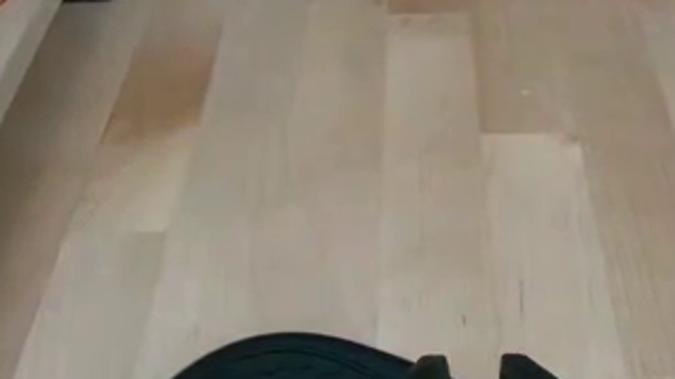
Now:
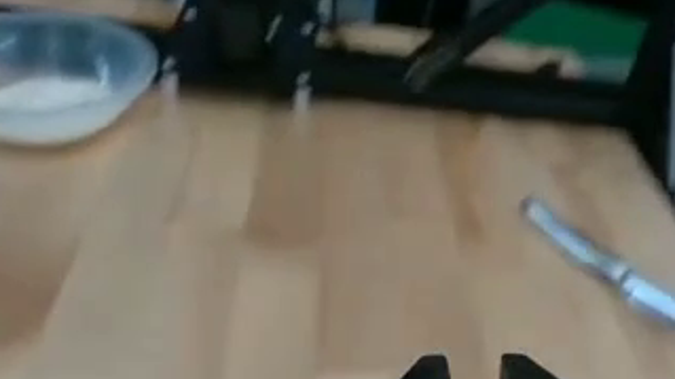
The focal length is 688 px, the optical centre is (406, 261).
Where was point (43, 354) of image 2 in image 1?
[206, 134]
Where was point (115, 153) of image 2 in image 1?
out of view
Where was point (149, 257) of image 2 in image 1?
[293, 33]
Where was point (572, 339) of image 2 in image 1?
out of view
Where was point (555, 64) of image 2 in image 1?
out of view
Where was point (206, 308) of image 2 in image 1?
[358, 78]
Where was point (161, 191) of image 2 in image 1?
out of view
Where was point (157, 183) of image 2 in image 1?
out of view
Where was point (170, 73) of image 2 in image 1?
out of view
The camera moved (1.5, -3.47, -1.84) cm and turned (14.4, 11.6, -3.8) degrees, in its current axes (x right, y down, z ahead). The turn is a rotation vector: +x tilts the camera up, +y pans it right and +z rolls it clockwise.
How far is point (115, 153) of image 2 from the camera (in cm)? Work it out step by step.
In image 1: out of view, so can't triangulate
Depth ≈ 47.8 cm
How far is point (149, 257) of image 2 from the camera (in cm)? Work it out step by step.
In image 1: (293, 33)
Lens distortion: small
Without the rotation = (293, 33) rotated by (-14.4, -11.6, 3.8) degrees = (162, 196)
Disparity in y = 196 - 257 = -61 px
Pixels from centre = 196 - 261 = -65 px
Depth = (focal length * move down - pixels from centre * move ahead) / disparity = (688 * (-3.47) - (-65) * (-1.84)) / (-61) = (-2387.36 - 119.6) / (-61) = -2506.96 / (-61) = 41.1 cm
